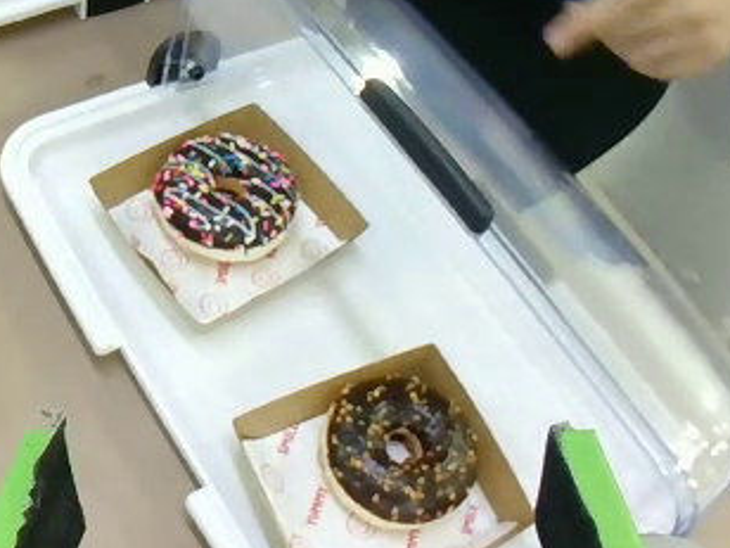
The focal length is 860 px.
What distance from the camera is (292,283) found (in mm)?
558

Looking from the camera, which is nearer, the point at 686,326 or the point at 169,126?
the point at 686,326

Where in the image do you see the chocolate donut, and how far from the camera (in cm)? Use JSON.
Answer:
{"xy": [396, 449], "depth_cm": 50.1}

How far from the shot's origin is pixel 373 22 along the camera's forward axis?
468 mm

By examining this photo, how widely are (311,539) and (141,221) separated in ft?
0.749

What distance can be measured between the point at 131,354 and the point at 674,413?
30.1cm

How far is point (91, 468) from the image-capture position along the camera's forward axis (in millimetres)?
470

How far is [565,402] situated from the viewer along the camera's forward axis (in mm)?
579

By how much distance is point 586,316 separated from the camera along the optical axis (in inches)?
15.40

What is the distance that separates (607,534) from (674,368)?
317 mm

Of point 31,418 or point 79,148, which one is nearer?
point 31,418

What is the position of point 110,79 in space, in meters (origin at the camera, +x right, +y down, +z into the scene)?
(-0.193, -0.147, 0.623)

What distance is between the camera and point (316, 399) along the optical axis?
1.657ft

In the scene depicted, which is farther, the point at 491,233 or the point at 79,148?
the point at 79,148

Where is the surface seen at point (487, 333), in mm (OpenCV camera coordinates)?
(84, 41, 587)

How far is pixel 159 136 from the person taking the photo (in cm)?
58.6

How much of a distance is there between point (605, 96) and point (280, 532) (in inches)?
20.25

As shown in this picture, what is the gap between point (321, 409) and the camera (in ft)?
1.680
